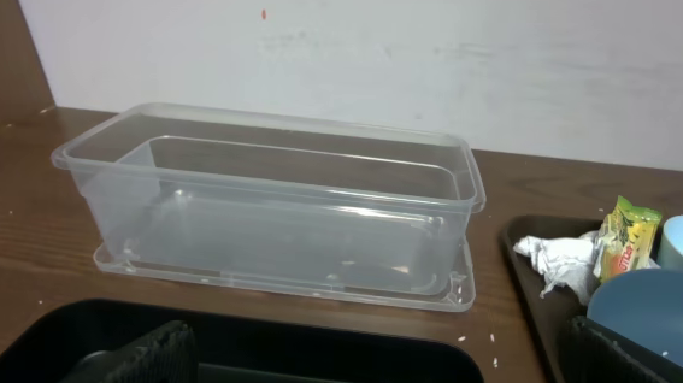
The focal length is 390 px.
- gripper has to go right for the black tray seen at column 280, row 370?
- No.
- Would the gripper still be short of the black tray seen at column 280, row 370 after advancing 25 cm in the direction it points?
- No.
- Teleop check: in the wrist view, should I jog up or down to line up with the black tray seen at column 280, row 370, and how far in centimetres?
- Down: 14.4 cm.
